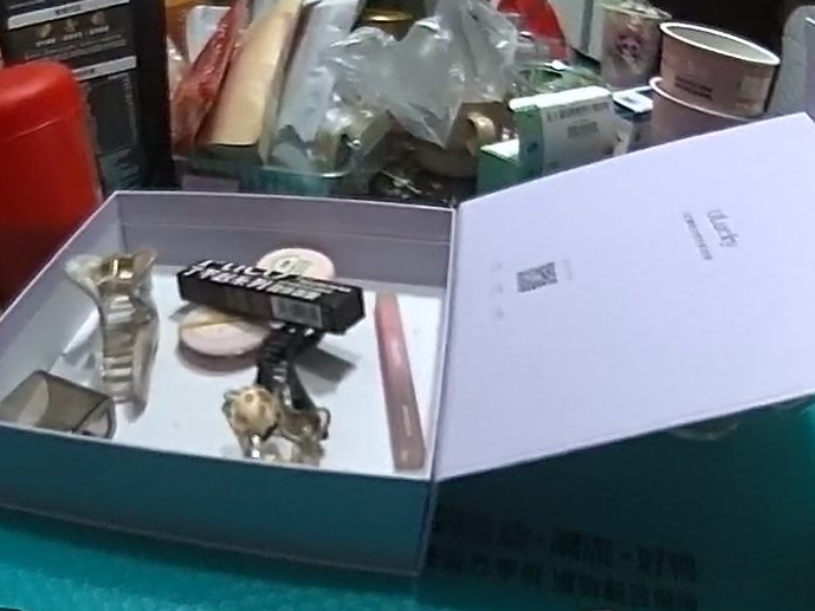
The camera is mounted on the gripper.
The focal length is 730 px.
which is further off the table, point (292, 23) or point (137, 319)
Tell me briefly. Of point (292, 23) and point (137, 319), point (292, 23) is higher.
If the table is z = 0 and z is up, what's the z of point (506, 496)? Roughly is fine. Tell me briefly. Point (506, 496) is 0 inches above the table.
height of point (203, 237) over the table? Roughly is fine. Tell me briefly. Point (203, 237) is 1 inch above the table.
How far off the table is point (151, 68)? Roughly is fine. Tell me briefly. Point (151, 68) is 5 inches above the table.
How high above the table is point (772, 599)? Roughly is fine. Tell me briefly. Relative to the table, the height of point (772, 599) is 0 inches.
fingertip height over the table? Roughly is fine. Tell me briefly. The fingertips are 5 inches off the table.
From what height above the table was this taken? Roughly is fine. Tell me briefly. The lens's height over the table is 10 inches.
